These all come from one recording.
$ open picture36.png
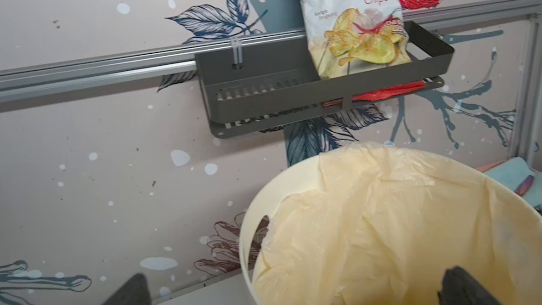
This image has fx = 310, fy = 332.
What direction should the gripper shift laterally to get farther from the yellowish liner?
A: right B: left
B
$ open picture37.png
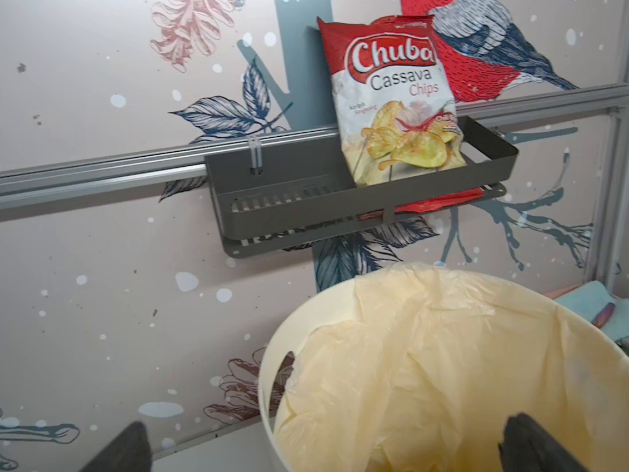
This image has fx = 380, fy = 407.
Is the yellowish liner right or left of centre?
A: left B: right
B
